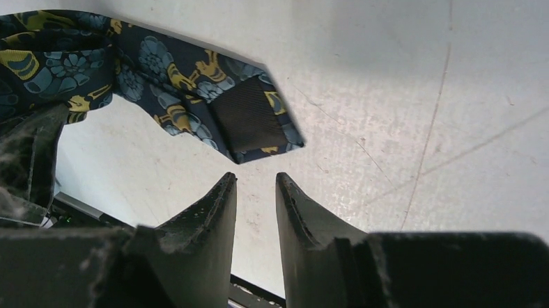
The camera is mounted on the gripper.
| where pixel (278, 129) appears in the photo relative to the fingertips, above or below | above |
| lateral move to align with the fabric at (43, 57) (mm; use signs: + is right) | -128 |
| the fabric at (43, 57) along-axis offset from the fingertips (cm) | 7.2 |
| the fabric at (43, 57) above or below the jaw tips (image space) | above |
